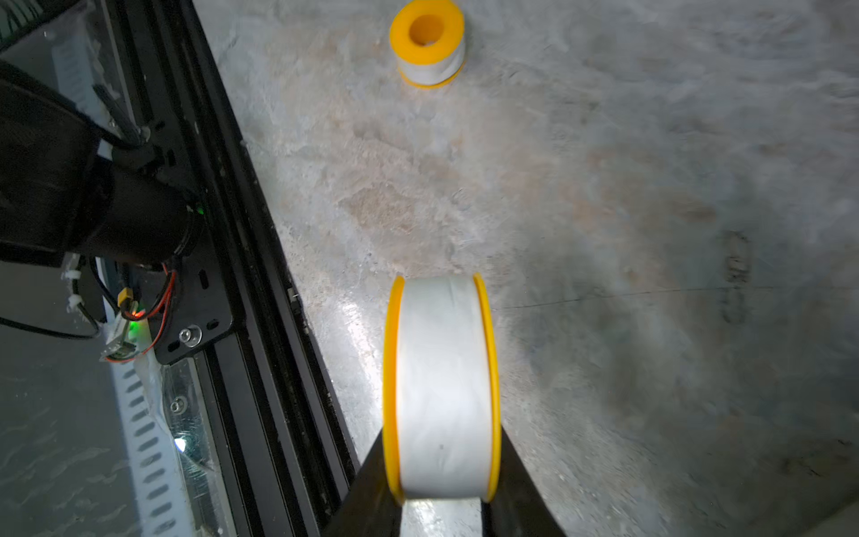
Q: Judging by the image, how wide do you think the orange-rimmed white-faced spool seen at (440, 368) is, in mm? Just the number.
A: 27
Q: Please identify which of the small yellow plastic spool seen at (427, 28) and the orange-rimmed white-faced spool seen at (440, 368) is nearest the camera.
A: orange-rimmed white-faced spool
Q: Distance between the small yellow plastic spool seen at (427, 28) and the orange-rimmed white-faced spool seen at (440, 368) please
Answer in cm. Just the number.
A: 25.3
